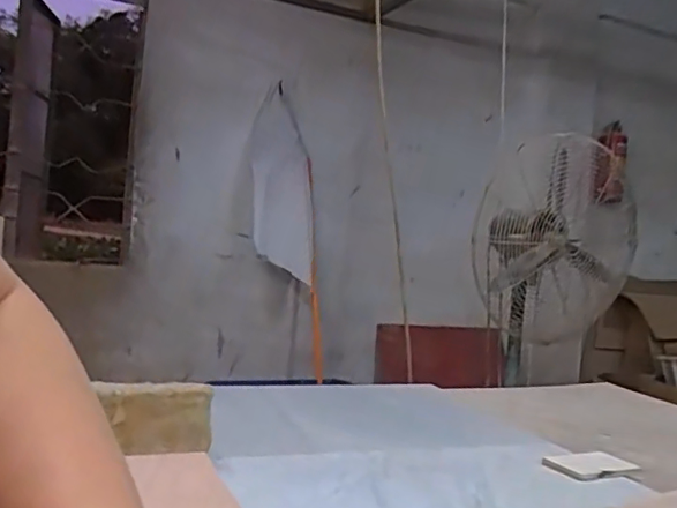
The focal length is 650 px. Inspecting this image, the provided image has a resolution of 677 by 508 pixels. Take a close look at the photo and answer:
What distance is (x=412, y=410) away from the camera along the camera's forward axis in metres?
1.23

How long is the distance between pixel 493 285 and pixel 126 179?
169.9cm

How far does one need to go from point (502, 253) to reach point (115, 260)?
174.3 centimetres

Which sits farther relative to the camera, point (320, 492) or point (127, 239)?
point (127, 239)

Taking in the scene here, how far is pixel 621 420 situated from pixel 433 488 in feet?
2.31

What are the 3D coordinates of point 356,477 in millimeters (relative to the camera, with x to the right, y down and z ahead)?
(24, 287, 833)

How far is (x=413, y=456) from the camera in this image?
36.82 inches

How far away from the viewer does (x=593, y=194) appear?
1.86m

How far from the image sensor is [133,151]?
8.853 feet

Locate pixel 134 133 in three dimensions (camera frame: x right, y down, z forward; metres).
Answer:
(-0.829, -0.490, 2.633)

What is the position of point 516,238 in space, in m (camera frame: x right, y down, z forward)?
(0.468, -0.041, 1.707)

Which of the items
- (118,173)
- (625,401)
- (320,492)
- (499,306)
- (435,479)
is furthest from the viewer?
(118,173)

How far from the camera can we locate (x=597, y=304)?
185.3 cm

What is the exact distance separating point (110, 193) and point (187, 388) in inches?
82.51

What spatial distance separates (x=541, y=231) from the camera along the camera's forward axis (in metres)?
1.72

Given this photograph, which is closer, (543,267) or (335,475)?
(335,475)

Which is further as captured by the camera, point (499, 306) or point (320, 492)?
point (499, 306)

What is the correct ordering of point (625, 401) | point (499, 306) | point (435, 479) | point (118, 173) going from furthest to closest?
point (118, 173) → point (499, 306) → point (625, 401) → point (435, 479)

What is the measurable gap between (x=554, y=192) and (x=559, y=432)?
73.5 cm

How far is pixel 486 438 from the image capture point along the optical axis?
3.506 ft

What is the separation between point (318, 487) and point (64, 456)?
0.53m

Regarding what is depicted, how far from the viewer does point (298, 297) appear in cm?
296.2

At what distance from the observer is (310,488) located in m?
0.76
